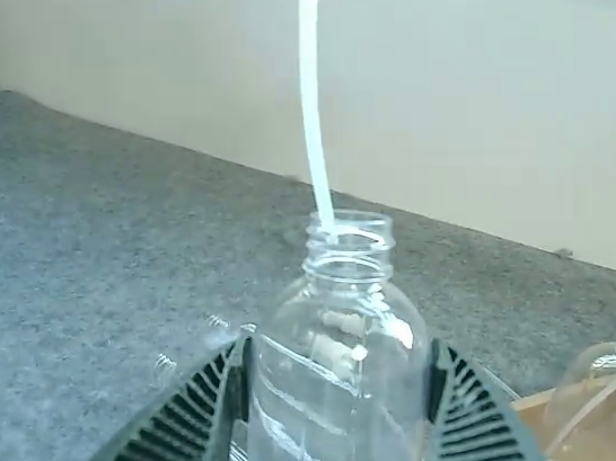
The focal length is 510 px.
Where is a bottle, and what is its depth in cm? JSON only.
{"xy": [342, 351], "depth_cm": 11.8}
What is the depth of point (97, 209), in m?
0.453
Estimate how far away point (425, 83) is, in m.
0.438
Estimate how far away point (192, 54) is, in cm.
52.9
